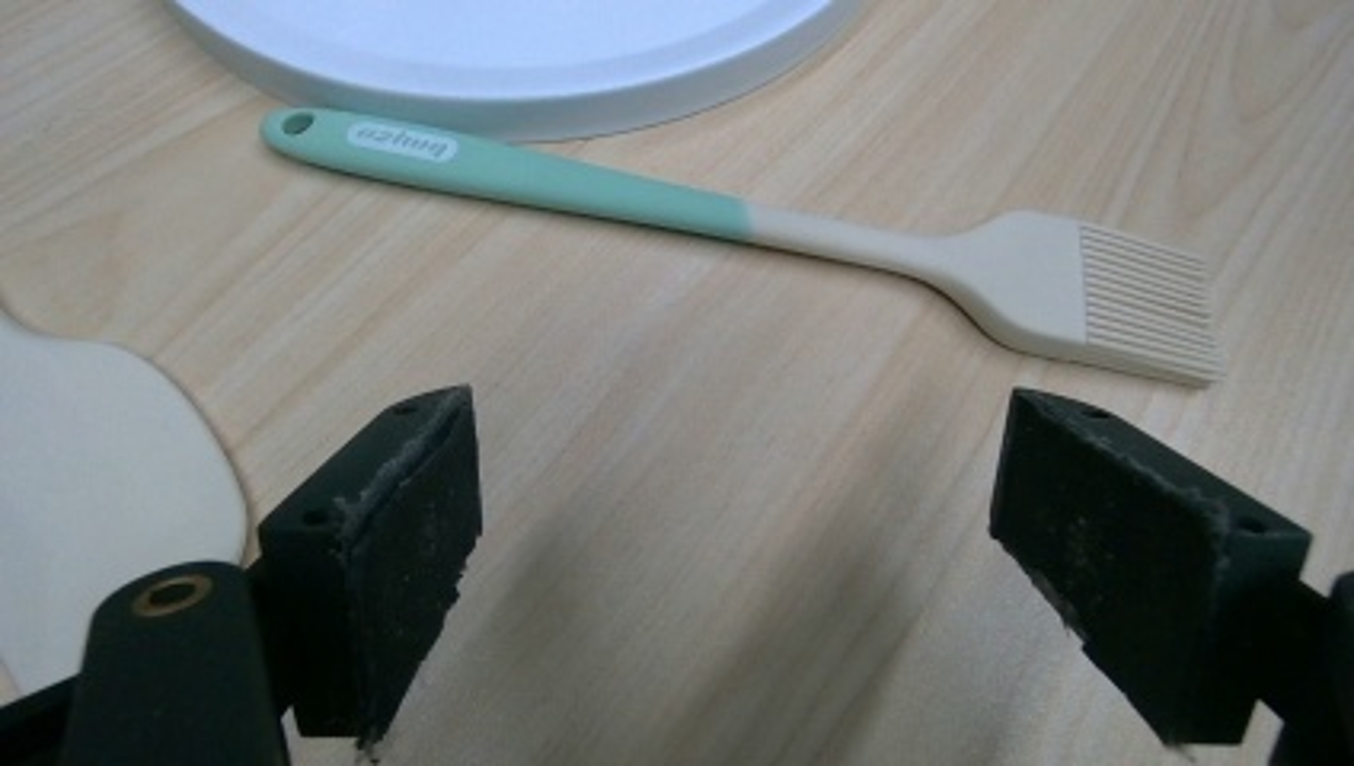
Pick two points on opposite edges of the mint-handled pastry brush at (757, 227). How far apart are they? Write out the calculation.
True size ≈ 20.3 cm
Edge pixels: (262, 128), (1207, 317)
Apparent size = √((1207 - 262)² + (317 - 128)²) = 964 px
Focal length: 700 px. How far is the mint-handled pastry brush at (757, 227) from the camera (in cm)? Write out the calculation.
Distance from the camera = focal length × true size / apparent size = 700 × 20.3 / 964 = 14.7 cm
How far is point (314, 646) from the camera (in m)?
0.06
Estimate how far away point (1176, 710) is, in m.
0.07
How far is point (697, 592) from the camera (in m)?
0.12
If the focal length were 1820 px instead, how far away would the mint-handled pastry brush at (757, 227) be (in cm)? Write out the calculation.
Distance from the camera = focal length × true size / apparent size = 1820 × 20.3 / 964 = 38.3 cm
